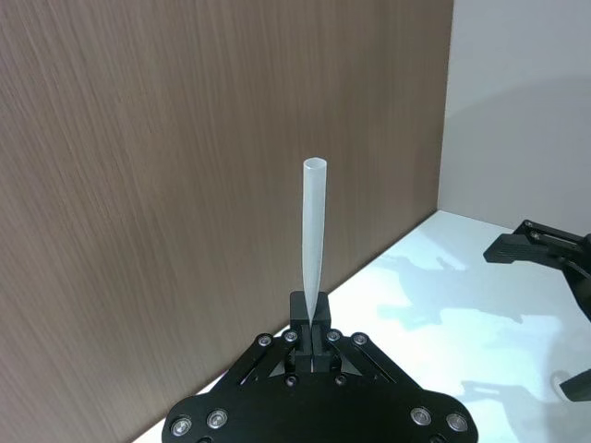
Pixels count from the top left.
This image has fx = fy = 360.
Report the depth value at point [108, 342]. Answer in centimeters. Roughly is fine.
33 cm
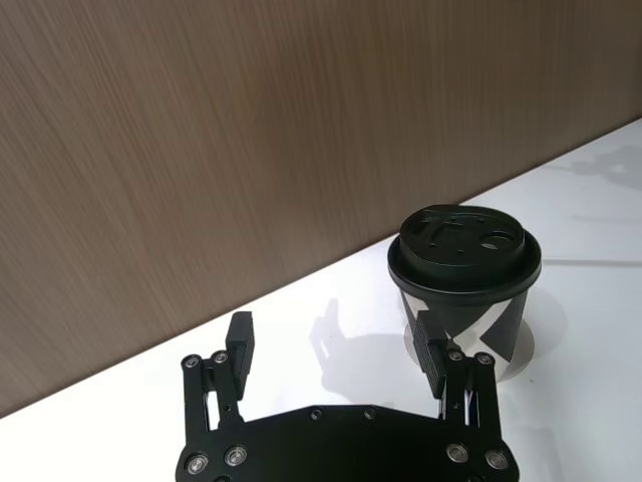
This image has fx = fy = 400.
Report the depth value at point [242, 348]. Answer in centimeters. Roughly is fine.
15 cm
